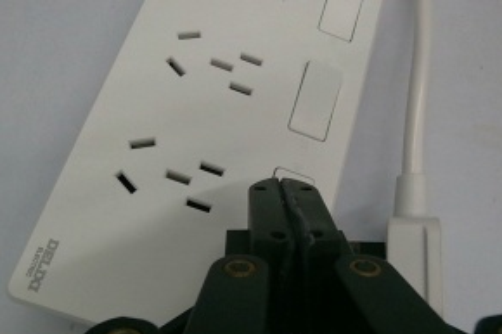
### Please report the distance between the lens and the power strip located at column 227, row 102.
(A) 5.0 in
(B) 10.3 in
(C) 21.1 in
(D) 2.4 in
A

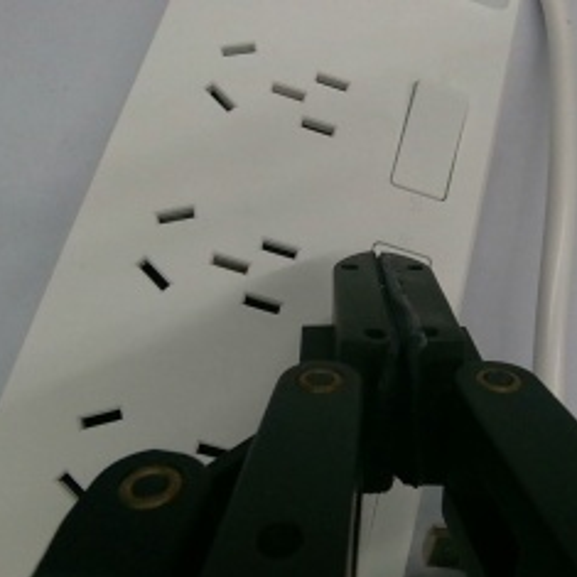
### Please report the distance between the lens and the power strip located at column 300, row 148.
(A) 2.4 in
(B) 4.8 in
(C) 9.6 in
B

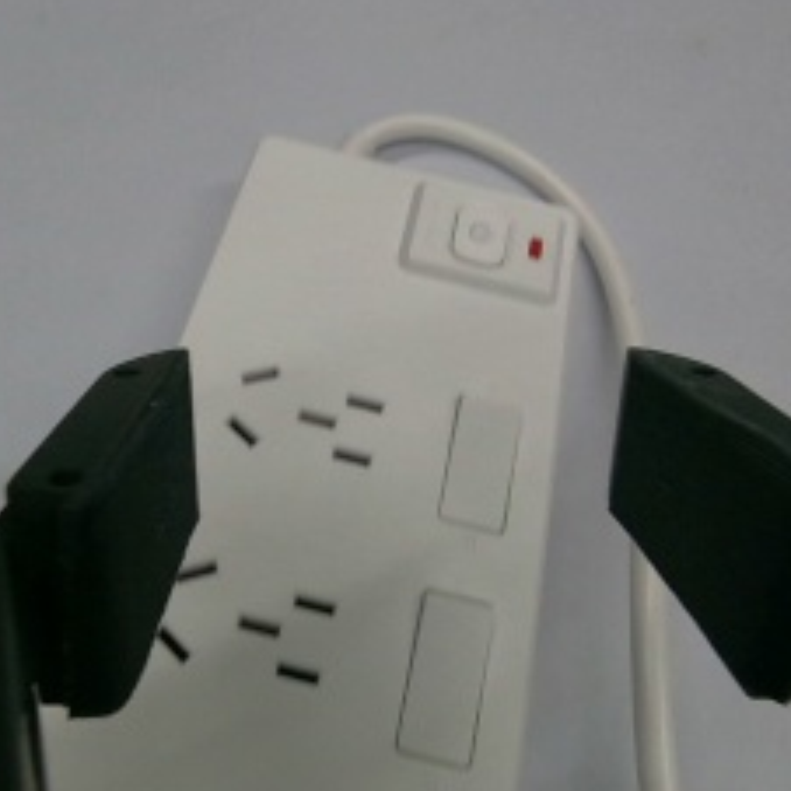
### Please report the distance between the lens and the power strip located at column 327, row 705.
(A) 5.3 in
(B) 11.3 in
A

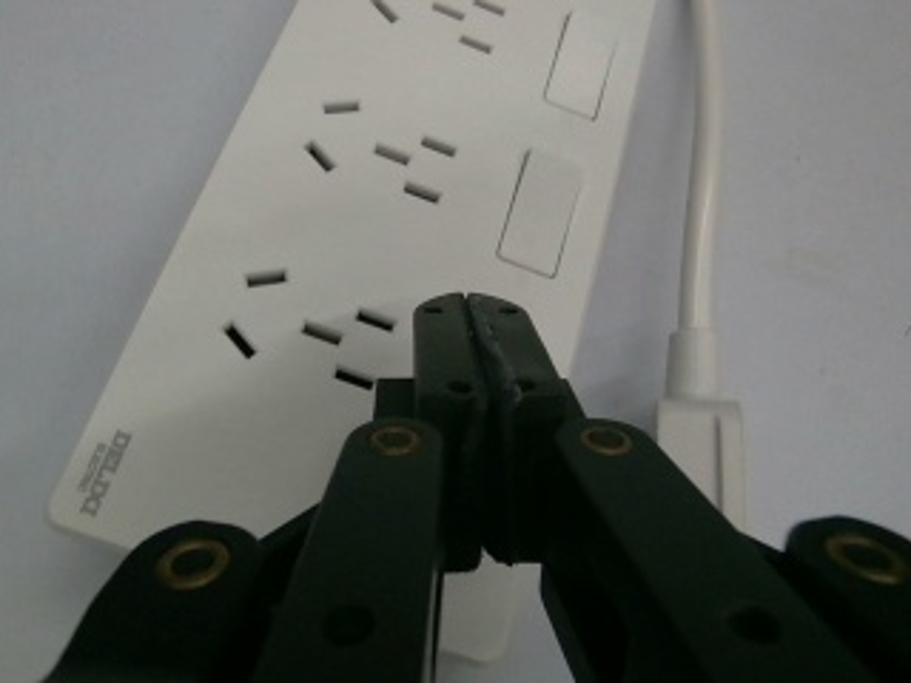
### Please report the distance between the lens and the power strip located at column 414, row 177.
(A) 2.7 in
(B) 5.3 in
B

